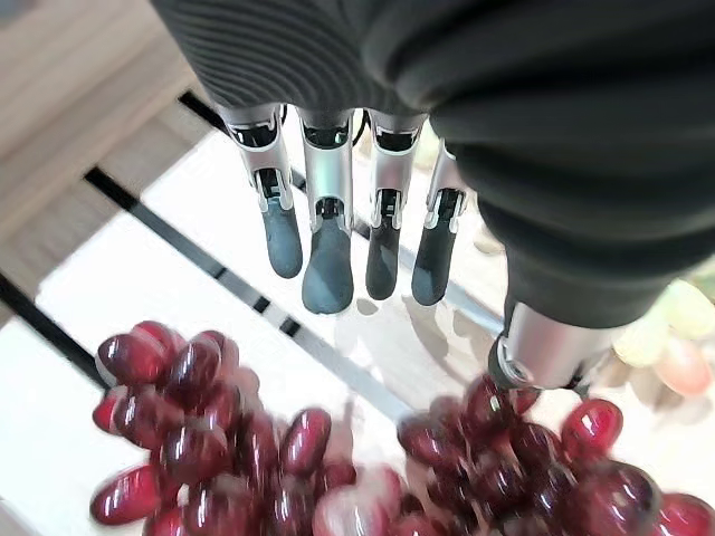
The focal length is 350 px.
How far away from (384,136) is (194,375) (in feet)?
0.383

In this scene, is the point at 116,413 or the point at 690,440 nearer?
the point at 116,413

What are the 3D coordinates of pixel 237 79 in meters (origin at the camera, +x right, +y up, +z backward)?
(-0.028, 0.046, -0.077)

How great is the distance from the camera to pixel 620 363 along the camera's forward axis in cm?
18.8

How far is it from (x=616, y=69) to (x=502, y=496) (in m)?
0.137

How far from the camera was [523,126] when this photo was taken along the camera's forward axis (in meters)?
0.048

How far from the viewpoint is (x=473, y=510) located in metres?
0.134

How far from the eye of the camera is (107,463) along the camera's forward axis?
170 mm

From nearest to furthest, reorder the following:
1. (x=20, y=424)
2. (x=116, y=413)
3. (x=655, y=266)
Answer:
(x=655, y=266) < (x=116, y=413) < (x=20, y=424)

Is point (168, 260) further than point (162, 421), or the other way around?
point (168, 260)

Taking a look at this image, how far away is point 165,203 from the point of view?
8.18 inches

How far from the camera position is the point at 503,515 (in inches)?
5.03

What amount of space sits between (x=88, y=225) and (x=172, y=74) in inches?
4.27

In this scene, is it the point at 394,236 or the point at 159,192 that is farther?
the point at 159,192

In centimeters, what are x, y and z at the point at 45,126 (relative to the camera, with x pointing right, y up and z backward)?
(-17.4, 8.9, -19.0)

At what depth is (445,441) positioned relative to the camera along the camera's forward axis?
14.5cm

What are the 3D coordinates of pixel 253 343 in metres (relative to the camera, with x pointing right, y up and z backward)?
(-0.061, -0.029, -0.193)

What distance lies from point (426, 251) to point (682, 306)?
0.135 metres

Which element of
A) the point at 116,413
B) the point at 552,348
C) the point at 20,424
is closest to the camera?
the point at 552,348

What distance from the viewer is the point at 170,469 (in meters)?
0.122

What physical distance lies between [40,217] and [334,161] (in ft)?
0.611

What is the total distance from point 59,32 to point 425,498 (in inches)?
11.16

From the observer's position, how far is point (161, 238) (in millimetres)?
202
